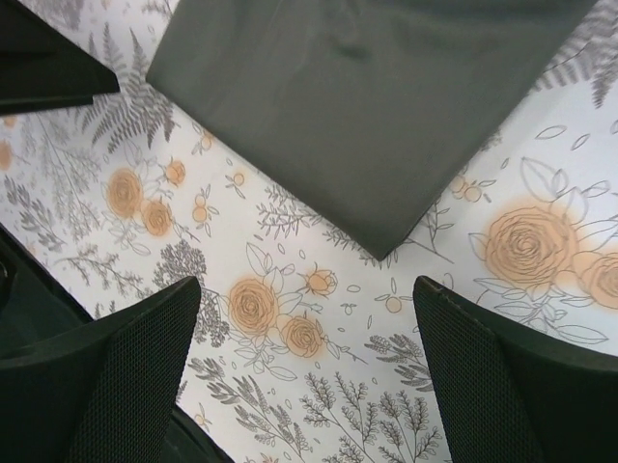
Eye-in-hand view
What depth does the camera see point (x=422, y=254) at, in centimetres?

Roughly 21 cm from the viewpoint.

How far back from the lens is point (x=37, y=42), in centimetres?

20 cm from the camera.

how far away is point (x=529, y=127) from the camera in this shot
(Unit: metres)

I'd say 0.19 m.

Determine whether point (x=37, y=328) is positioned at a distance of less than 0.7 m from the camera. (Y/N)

Y

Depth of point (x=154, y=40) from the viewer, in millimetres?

Roughly 288 mm from the viewpoint.

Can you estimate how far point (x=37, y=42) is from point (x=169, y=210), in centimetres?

Close to 13 cm.

